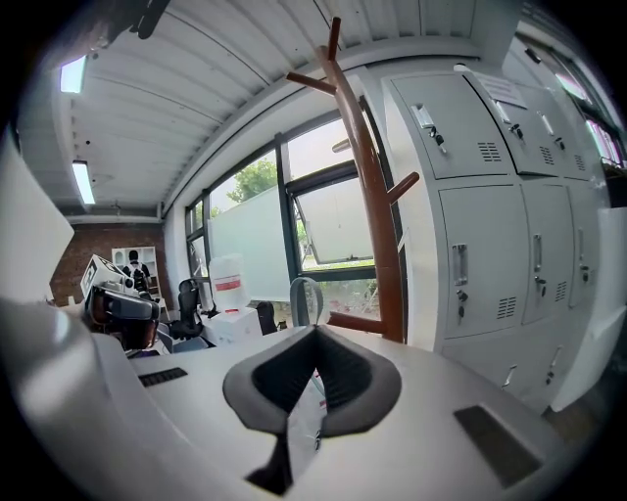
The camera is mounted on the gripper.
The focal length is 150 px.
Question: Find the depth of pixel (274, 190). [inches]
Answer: Maybe 59.7 in.

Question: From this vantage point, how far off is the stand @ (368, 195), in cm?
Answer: That's 18.5 cm.

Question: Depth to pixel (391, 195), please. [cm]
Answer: It's roughly 19.2 cm from the lens.

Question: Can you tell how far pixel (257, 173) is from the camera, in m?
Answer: Its depth is about 1.681 m.

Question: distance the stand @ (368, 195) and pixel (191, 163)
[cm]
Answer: Roughly 280.7 cm in a straight line.

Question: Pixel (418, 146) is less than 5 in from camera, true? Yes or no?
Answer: No.

